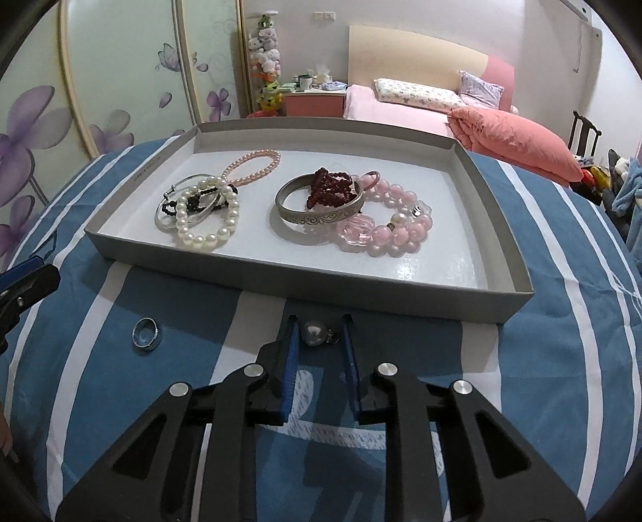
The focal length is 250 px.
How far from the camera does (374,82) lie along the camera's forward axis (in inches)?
59.91

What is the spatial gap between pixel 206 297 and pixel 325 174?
5.00 inches

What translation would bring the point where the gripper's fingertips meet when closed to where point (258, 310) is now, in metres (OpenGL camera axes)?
(-0.036, 0.008, -0.006)

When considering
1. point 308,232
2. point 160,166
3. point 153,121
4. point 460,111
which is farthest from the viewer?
point 460,111

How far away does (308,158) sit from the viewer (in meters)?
0.244

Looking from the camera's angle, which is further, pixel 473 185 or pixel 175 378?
pixel 473 185

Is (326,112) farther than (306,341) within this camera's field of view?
Yes

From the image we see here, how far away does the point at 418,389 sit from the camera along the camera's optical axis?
0.061 meters

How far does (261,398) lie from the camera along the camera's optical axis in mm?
63

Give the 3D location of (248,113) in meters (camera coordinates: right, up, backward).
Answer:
(-0.648, 1.319, -1.873)

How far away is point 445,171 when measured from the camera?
9.19 inches

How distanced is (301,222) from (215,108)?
5.773ft

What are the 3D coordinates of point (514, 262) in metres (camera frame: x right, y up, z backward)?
(0.122, -0.001, -0.121)

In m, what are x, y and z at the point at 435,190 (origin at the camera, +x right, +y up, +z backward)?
(0.109, 0.066, -0.209)

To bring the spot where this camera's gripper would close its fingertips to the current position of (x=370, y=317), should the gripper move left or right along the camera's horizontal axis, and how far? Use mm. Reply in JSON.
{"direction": "right", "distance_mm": 26}

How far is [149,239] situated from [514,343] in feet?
0.927

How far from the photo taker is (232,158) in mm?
251

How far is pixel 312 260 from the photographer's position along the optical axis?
157 millimetres

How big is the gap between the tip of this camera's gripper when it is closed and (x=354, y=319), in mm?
18

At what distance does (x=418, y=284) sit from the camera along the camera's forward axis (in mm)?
104

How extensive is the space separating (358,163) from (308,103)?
5.618 feet

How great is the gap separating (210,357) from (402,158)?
25.5cm

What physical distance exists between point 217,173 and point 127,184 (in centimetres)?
9.8

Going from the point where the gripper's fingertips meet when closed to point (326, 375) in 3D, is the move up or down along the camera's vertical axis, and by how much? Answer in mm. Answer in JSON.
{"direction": "down", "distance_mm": 20}

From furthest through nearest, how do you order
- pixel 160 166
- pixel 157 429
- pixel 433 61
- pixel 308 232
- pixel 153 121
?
pixel 433 61 > pixel 153 121 > pixel 160 166 > pixel 308 232 > pixel 157 429

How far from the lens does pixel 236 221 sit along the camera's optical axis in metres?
0.178

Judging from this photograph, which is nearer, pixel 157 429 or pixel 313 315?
pixel 157 429
